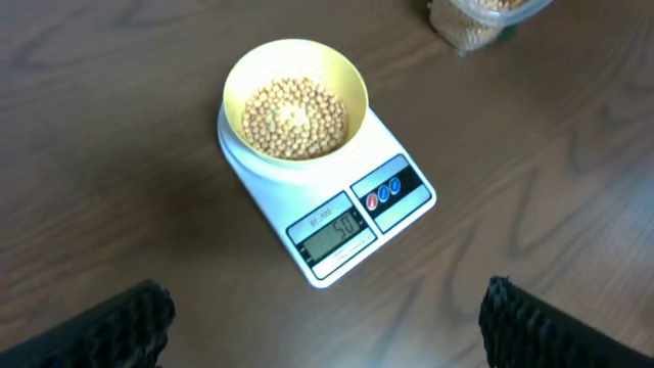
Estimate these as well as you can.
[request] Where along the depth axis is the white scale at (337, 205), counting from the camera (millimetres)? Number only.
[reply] 309
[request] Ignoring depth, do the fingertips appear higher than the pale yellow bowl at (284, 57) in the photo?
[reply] Nope
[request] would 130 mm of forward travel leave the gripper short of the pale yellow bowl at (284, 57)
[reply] Yep
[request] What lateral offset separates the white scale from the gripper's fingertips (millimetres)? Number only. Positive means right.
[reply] 8
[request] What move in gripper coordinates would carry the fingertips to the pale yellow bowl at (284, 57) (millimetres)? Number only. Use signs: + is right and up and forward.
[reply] [-41, 43, 253]
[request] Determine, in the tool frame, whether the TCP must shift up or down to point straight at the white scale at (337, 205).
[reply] down
